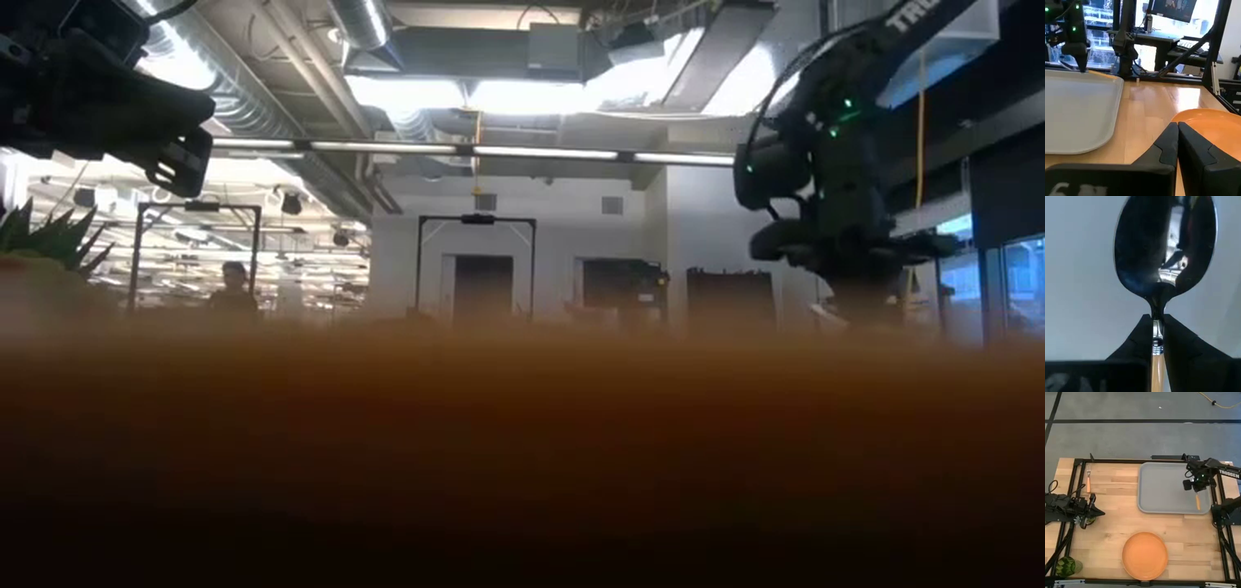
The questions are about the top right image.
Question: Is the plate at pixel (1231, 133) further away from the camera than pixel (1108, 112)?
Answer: no

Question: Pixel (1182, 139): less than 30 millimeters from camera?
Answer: no

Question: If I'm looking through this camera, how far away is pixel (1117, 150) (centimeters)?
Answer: about 34 centimeters

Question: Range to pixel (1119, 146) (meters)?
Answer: about 0.35 meters

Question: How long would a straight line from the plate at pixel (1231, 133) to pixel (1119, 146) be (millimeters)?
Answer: about 263 millimeters

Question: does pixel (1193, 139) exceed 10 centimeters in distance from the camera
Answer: no

